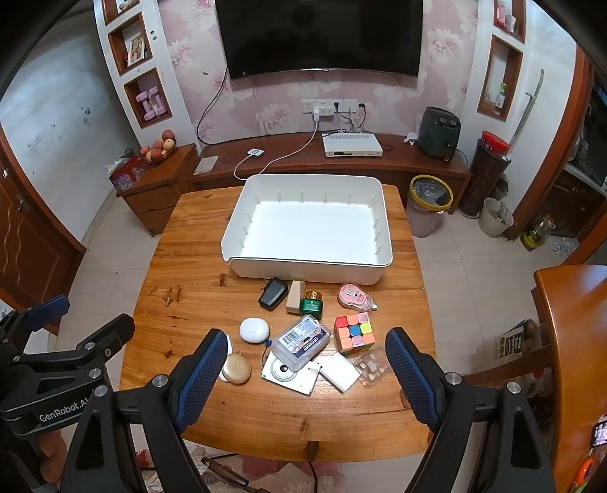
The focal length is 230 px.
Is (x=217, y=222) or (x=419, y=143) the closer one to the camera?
(x=217, y=222)

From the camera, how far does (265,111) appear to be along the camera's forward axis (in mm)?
1194

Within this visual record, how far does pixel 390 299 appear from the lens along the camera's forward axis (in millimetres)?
425

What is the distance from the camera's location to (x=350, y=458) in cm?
28.0

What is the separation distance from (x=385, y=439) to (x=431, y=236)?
1.273m

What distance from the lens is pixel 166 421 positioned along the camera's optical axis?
0.055 m

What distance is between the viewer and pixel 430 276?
1154mm

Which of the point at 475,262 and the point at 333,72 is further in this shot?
the point at 475,262

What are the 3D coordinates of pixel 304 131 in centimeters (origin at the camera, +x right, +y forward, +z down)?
(-1.6, 132.4, -87.9)

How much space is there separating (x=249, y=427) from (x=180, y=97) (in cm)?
157.5

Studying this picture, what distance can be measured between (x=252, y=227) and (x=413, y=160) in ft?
3.530

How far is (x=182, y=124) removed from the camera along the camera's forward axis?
1.124 m

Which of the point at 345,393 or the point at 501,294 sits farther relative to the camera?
the point at 501,294

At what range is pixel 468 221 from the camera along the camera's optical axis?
1.338 m

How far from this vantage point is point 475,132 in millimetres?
1058

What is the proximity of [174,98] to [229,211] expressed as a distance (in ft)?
3.656

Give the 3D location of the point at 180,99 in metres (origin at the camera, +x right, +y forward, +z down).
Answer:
(-0.757, 0.971, -1.007)

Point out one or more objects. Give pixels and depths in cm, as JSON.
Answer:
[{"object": "empty white bin", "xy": [309, 265], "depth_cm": 39.1}, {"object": "multicoloured cube", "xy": [355, 333], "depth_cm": 34.4}]
